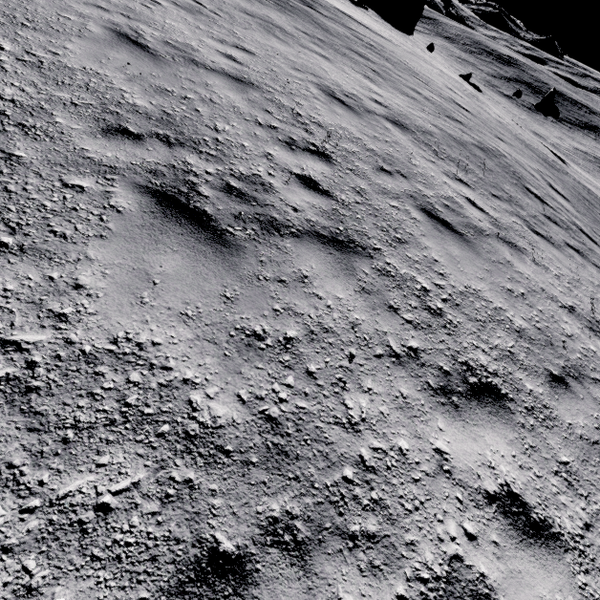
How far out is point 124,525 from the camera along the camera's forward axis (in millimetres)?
1566

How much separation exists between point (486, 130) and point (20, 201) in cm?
1592

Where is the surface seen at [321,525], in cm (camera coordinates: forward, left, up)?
(186, -13, -137)

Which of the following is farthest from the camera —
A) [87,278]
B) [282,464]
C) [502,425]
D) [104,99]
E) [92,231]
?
[104,99]

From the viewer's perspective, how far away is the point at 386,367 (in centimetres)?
279

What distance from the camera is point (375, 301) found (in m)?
3.28

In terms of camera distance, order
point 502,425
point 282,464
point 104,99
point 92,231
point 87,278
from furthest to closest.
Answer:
point 104,99 → point 502,425 → point 92,231 → point 87,278 → point 282,464

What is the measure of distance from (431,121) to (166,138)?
345 inches

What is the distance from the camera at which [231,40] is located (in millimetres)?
7063

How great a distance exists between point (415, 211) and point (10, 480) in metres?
5.38

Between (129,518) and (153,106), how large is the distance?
4.54 metres

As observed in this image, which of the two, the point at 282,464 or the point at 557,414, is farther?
the point at 557,414

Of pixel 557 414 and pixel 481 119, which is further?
pixel 481 119

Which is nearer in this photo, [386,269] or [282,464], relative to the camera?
[282,464]

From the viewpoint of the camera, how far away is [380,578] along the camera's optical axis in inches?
70.7

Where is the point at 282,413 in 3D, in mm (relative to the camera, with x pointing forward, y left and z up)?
(2200, 127, -814)

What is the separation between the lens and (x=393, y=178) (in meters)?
5.51

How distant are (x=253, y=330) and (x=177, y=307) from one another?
2.06 ft

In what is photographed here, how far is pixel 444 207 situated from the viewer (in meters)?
5.58

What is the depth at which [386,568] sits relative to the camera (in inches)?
72.2

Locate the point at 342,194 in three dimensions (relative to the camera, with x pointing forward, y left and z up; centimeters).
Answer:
(444, -62, 154)

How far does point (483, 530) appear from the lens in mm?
2177

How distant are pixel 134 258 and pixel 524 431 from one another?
12.9 ft
